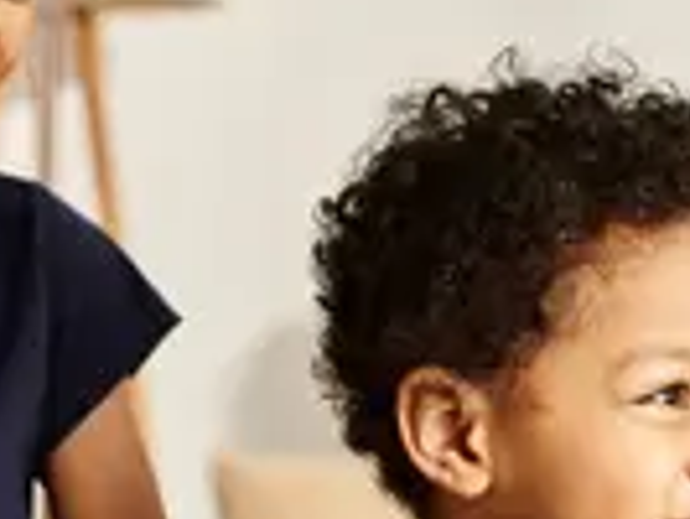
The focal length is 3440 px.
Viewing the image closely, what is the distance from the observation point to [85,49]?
3200mm

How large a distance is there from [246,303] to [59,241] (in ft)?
6.81

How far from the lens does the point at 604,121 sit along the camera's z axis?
4.13 ft

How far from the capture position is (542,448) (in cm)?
121

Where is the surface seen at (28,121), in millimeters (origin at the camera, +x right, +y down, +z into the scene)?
(-309, -134, 3383)

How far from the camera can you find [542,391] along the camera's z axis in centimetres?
122

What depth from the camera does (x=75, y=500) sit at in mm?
1383

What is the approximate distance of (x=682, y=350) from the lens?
120 cm

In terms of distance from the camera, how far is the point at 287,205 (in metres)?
3.45

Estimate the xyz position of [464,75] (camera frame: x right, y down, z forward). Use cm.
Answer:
(12, -18, 341)

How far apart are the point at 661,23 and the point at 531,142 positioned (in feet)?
7.05

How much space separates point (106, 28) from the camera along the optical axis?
11.2ft

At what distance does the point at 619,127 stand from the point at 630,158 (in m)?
0.02

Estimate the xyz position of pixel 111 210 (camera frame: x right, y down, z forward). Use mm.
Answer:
(-218, -46, 3237)

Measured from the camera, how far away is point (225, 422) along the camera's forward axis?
3.48 meters

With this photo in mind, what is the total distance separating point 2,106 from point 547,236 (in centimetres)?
213
